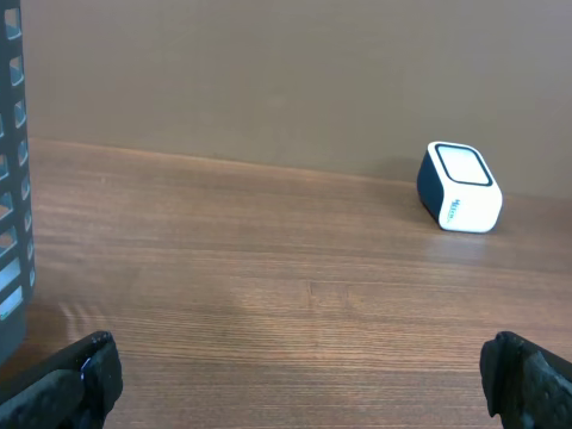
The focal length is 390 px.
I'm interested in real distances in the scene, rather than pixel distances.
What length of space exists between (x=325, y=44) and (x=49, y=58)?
1.247ft

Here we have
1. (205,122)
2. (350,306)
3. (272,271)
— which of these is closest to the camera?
(350,306)

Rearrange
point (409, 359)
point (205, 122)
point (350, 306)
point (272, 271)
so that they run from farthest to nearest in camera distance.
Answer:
point (205, 122)
point (272, 271)
point (350, 306)
point (409, 359)

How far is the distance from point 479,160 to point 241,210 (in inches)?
13.97

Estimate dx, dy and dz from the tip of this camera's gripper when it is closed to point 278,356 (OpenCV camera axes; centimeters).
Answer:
(-1.0, 8.0, 21.4)

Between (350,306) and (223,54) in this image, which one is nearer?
(350,306)

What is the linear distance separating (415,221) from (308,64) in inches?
10.69

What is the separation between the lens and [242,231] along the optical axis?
45.5cm

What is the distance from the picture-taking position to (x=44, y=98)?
1.866ft

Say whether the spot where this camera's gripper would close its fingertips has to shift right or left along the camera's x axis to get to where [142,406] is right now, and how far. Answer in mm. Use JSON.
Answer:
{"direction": "left", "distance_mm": 100}

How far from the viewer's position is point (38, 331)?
0.302 meters

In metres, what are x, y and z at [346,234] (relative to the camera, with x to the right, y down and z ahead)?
(0.076, 0.025, 0.483)

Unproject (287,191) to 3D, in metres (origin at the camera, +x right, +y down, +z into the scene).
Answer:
(0.003, -0.034, 0.561)

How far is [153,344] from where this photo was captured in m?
0.305

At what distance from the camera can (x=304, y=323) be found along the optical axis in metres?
0.344

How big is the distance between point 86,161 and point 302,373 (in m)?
0.436

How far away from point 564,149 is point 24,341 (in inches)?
30.93

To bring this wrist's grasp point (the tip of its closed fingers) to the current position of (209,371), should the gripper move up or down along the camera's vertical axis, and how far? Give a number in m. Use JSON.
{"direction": "down", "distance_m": 0.083}

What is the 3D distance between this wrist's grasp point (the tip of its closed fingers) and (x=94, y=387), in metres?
0.048

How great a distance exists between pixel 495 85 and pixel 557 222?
0.243 meters

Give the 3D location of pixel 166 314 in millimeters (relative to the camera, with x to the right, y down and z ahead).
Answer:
(-101, 85, 334)

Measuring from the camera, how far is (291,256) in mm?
426

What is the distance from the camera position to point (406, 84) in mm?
575

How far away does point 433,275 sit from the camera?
42.9cm

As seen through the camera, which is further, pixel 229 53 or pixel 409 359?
pixel 229 53

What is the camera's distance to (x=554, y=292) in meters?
0.433

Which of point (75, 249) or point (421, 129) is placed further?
point (421, 129)
